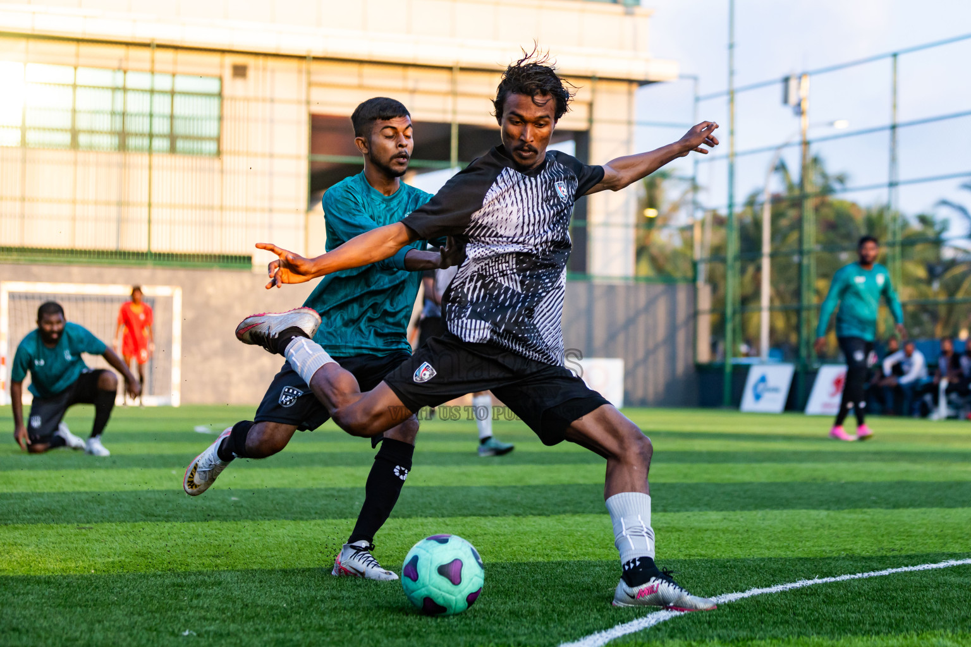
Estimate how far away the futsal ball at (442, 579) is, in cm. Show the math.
Edges: (401, 575), (484, 575)
Physical size ≈ 29.9 cm
Apparent size = 484 − 401 = 83 px
Focal length ≈ 1040 px
Depth = focal length × physical size ÷ apparent size = 1040 × 29.9 ÷ 83 = 374.7 cm
